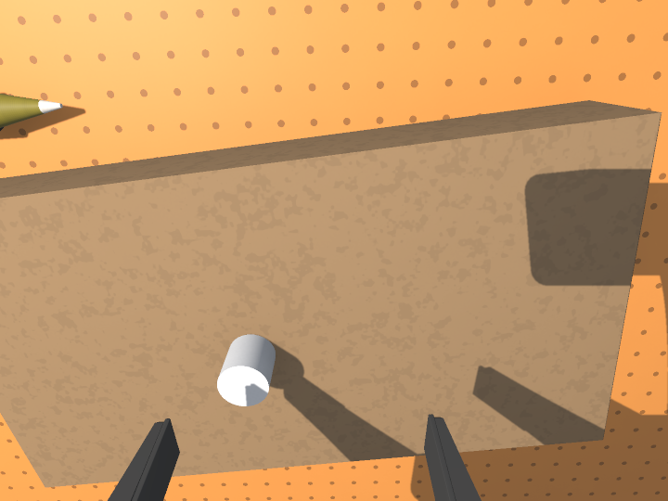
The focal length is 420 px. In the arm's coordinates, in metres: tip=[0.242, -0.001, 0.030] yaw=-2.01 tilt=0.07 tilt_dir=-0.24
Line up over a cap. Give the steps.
Cap: pixel (247, 370)
Where the gripper would land: (310, 335)
Offset right in the picture ≈ -0.020 m
Offset up in the picture ≈ 0.000 m
Picture right, in the arm's axes = (cos(yaw), sin(yaw)) = (cos(-2.01), sin(-2.01)) = (-0.425, -0.905)
Picture up, in the arm's axes = (-sin(yaw), cos(yaw)) = (0.905, -0.425)
Move = offset right × picture right + offset up × picture up = -0.020 × (-0.425, -0.905) + 0.000 × (0.905, -0.425) = (0.009, 0.018) m
New position = tip + move = (0.242, -0.001) + (0.009, 0.018) = (0.251, 0.017) m
Distance to move = √(0.009² + 0.018²) = 0.02012 m
Lined up already (within 0.02 m)? 0.02012 ≥ 0.02, so no
